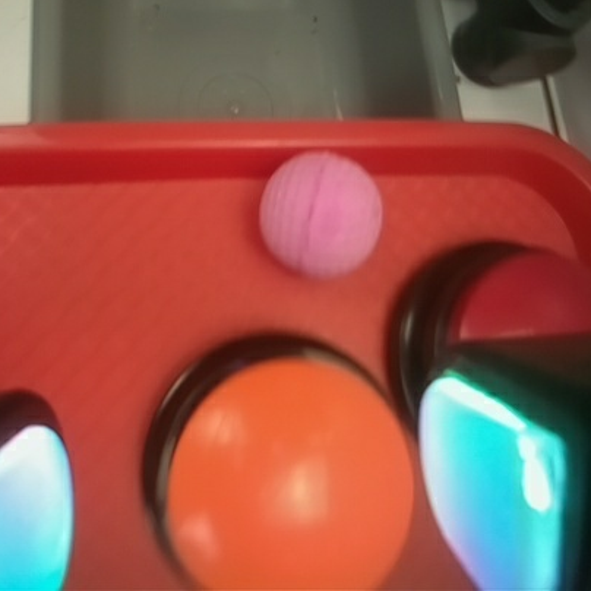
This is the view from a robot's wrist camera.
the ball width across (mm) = 38
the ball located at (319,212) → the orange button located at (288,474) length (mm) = 74
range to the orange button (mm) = 129
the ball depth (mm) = 143
